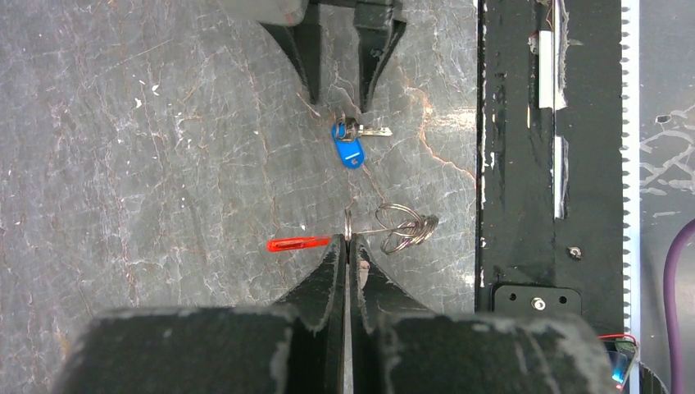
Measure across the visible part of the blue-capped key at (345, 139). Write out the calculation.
Actual size ≈ 4.4 cm
Edges: (340, 123), (356, 167)
Apparent size = √((356 − 340)² + (167 − 123)²) = 47 px
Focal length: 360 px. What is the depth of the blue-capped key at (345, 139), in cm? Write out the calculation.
Depth = focal length × actual size ÷ apparent size = 360 × 4.4 ÷ 47 = 33.7 cm
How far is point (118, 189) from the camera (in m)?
0.377
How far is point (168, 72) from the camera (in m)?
0.373
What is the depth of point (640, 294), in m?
0.289
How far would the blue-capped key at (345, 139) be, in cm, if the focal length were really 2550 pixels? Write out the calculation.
Depth = focal length × actual size ÷ apparent size = 2550 × 4.4 ÷ 47 = 238.7 cm
